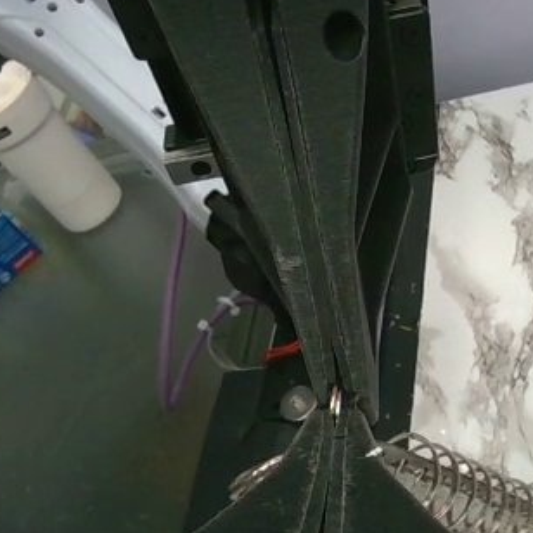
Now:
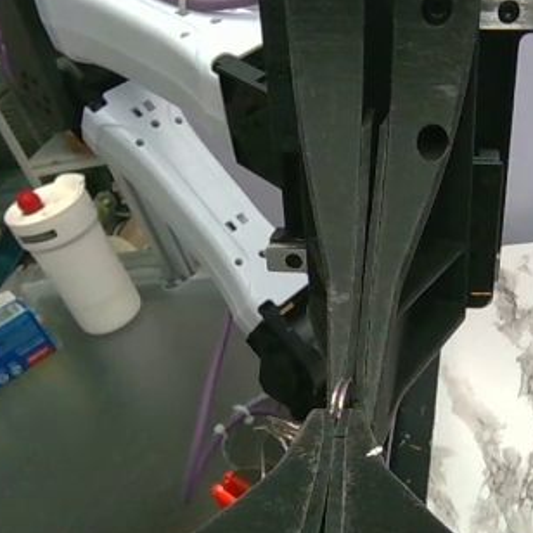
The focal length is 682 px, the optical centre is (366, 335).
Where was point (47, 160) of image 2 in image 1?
hidden
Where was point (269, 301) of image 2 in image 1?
[214, 192]
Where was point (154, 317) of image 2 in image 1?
[139, 207]
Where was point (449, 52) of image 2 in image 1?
moved
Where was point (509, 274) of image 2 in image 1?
[505, 122]
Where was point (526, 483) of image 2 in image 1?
[519, 362]
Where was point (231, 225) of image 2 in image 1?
[158, 112]
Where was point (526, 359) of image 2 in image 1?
[522, 221]
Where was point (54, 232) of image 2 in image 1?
[7, 129]
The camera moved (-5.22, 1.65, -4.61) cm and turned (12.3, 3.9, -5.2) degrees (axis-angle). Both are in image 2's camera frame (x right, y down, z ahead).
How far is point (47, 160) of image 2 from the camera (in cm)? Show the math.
Match in image 1: hidden, so can't triangulate
Estimated depth ~ 237.6 cm
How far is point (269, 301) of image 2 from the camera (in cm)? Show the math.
Match in image 1: (214, 192)
Lens distortion: small
Corrected for the turn = (214, 192) rotated by (-12.3, -3.9, 5.2) degrees = (176, 324)
Parallax in x = 176 - 269 = -93 px
Pixels from centre = 176 - 366 = -190 px
Depth = (focal length * move right - pixels from centre * move ahead) / parallax = (682 * (-5.22) - (-190) * (-4.61)) / (-93) = (-3560.04 - 875.9) / (-93) = -4435.94 / (-93) = 47.7 cm
